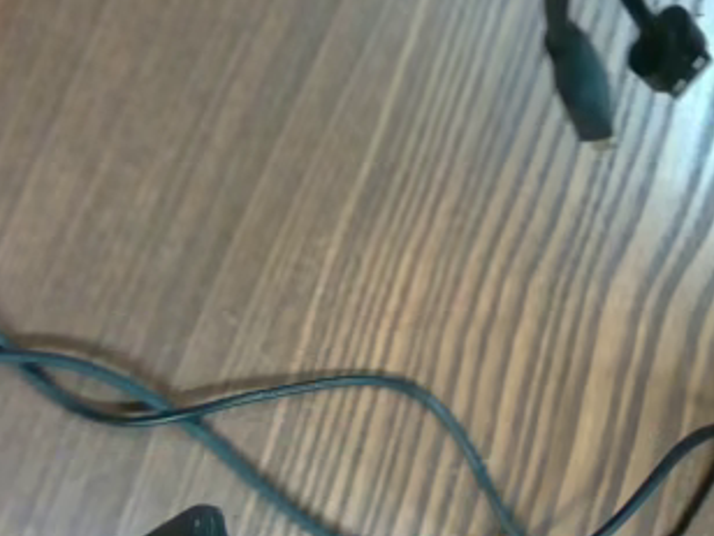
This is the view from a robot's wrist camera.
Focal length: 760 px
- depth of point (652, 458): 0.27 meters
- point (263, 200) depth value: 0.27 meters
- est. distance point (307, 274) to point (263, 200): 0.03 meters
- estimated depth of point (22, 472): 0.26 meters
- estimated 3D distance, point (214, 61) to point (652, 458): 0.21 meters
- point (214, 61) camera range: 0.27 meters
